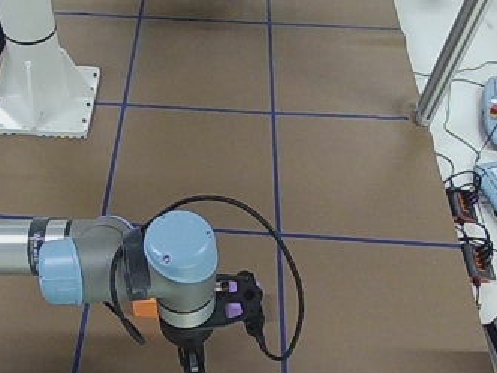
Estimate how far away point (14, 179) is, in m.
1.33
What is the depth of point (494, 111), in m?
1.56
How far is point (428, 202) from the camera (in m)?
1.28
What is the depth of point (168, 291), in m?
0.60
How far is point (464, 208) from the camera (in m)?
1.38
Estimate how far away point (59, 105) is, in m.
1.44
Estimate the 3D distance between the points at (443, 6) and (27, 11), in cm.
148.8
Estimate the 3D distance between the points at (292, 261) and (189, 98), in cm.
57.3
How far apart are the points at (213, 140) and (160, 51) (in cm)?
39.2
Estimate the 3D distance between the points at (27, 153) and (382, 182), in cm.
86.9
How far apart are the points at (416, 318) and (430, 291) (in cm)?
7.5
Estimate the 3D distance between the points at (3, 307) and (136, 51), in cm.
87.9
